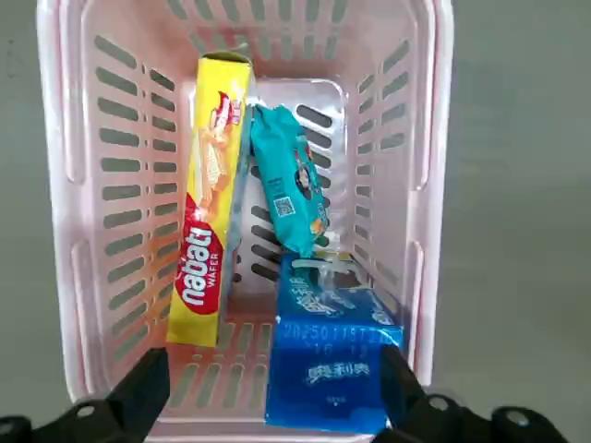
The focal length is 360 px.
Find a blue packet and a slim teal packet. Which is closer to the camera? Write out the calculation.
Blue packet: at (332, 354), depth ≈ 16.3 cm
Slim teal packet: at (288, 180), depth ≈ 28.1 cm
Depths: 16.3 < 28.1
Closer: blue packet
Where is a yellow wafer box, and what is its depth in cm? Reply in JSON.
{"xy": [208, 240], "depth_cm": 23.8}
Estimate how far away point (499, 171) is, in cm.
33.3
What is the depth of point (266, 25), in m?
0.237
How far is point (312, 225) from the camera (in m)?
0.289
